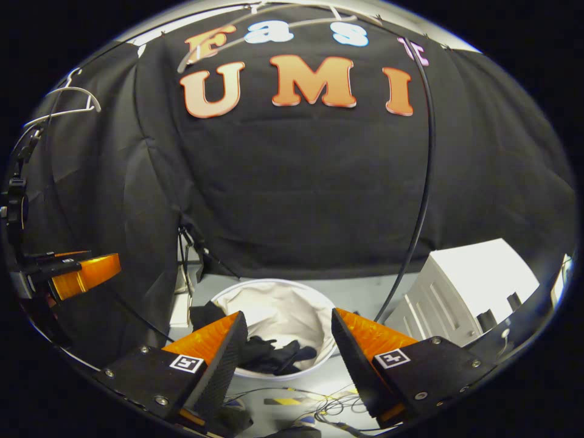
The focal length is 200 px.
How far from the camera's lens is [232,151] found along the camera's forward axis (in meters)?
0.838

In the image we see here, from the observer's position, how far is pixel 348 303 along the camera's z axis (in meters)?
1.084

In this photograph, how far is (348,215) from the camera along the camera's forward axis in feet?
3.402

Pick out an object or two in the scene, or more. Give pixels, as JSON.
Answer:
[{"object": "round white laundry hamper", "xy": [281, 304]}, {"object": "white ribbed cabinet", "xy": [464, 292]}, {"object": "dark cloth", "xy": [272, 359]}]

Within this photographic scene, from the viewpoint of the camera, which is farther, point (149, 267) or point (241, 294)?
point (149, 267)

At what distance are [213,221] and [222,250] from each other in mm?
231

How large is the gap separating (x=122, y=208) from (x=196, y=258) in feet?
2.108

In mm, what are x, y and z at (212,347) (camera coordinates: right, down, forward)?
(-50, 93, 91)

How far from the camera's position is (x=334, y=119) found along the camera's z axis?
0.770m

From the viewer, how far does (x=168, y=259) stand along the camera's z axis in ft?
3.474

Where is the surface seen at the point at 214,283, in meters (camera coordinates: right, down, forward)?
(-0.544, 0.513, 1.228)

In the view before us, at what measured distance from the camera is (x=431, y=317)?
464 mm

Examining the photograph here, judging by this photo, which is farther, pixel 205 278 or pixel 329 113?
pixel 205 278

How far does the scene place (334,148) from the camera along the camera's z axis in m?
0.846

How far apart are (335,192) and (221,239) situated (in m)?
0.716

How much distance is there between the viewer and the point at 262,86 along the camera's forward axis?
67.7cm

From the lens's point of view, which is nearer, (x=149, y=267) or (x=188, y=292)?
(x=149, y=267)

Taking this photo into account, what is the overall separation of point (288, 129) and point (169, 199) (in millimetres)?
732
